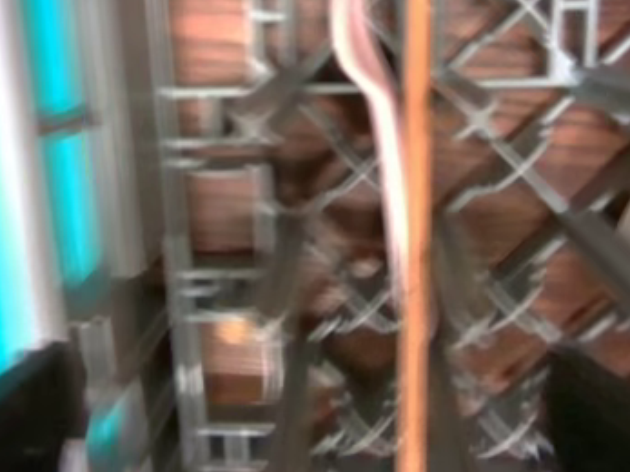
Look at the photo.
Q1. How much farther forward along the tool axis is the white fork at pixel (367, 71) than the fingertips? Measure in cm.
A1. 10.4

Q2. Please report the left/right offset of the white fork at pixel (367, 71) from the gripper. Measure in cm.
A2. right: 1.7

